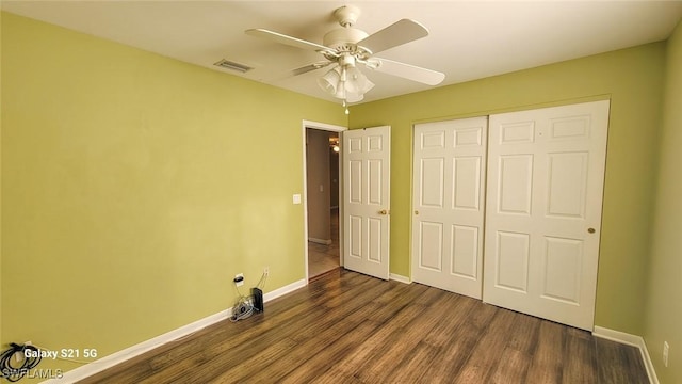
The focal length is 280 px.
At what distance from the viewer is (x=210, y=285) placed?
2.72m

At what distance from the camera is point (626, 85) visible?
7.51 ft

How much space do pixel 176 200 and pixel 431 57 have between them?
8.21 ft

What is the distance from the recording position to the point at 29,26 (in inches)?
69.2

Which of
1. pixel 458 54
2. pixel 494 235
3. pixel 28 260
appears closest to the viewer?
pixel 28 260

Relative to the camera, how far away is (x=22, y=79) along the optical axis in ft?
5.73

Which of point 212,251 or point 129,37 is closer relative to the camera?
point 129,37

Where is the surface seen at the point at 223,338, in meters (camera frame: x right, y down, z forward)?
(-1.04, 1.29, 2.49)

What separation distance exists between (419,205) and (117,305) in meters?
3.13

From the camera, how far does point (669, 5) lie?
1670mm

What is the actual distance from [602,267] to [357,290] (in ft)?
7.73

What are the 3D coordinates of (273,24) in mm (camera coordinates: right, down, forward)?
(-442, -1095, 1848)

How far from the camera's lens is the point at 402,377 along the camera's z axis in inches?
79.0

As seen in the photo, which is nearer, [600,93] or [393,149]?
[600,93]

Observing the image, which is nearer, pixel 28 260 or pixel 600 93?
pixel 28 260

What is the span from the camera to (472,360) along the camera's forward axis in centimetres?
218

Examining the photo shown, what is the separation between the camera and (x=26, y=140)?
5.82ft

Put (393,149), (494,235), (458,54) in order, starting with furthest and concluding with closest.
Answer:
(393,149) → (494,235) → (458,54)

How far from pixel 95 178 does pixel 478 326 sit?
340 centimetres

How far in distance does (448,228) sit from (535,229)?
0.87 meters

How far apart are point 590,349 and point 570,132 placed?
182cm

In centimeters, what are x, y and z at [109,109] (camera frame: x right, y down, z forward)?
(-171, -61, 209)

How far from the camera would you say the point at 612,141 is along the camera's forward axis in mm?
2361
